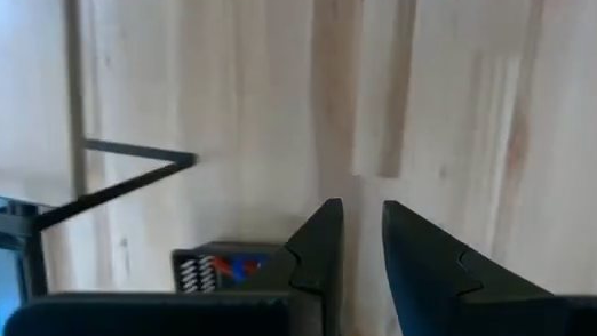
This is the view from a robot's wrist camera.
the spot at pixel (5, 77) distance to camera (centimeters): 42.3
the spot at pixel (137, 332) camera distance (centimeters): 3.7
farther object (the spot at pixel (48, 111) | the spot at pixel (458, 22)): spot at pixel (48, 111)
